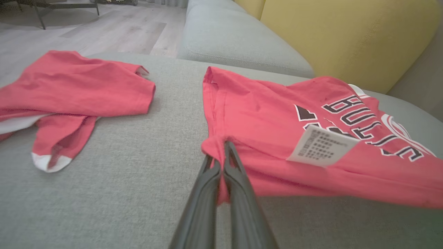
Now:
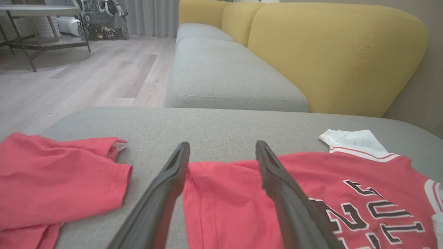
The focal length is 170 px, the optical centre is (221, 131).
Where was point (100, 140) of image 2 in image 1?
[128, 63]
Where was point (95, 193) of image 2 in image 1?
[125, 98]
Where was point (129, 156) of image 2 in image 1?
hidden
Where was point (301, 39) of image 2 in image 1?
[316, 12]
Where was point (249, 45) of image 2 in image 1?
[262, 19]
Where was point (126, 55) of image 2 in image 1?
[135, 21]
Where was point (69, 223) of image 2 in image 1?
[103, 119]
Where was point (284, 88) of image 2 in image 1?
[293, 58]
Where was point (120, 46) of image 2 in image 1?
[128, 11]
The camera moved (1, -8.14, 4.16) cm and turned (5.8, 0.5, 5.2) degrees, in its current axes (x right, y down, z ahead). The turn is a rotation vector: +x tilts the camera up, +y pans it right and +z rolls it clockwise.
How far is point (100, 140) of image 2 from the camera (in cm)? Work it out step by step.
Same point in image 1: (128, 63)
Lens distortion: small
With the camera's turn undone = (128, 63) rotated by (-5.8, -0.5, -5.2) degrees = (124, 90)
Parallax in y = 90 - 140 = -50 px
Pixels from centre = 90 - 131 = -41 px
Depth = (focal length * move down - pixels from centre * move ahead) / parallax = (170 * (-8.14) - (-41) * 4.16) / (-50) = (-1383.8 - (-170.56)) / (-50) = -1213.24 / (-50) = 24.3 cm
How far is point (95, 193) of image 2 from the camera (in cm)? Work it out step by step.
Same point in image 1: (125, 98)
Lens distortion: too large to triangulate
Estimated depth: about 19.0 cm
